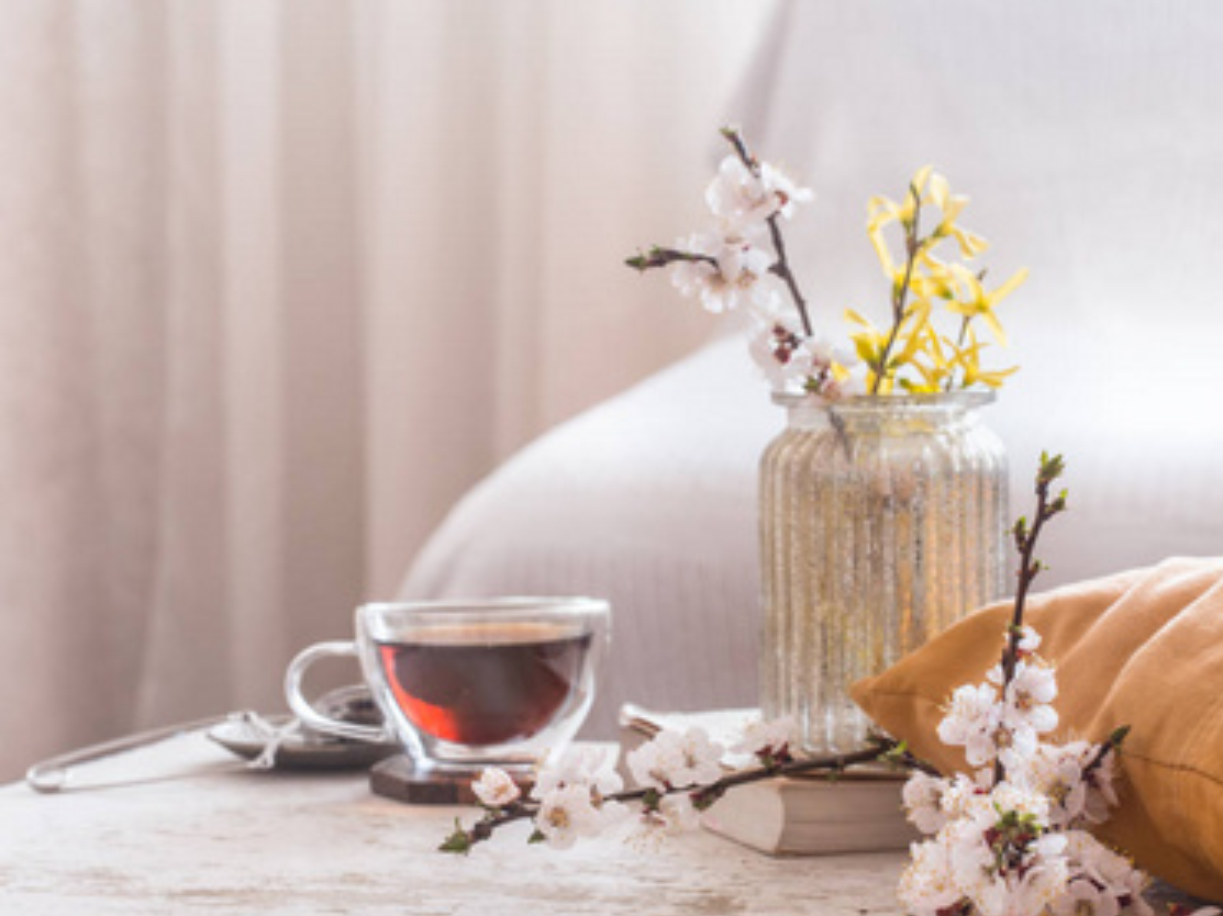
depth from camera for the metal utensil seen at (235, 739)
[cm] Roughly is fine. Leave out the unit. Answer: 129
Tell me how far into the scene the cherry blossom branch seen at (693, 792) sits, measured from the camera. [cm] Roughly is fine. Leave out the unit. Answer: 101
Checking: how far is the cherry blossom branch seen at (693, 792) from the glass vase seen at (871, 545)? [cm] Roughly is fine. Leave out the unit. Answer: 14
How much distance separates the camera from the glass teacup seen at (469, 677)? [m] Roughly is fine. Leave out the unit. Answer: 1.17
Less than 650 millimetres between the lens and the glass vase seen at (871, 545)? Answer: no
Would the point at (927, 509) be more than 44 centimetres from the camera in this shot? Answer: yes
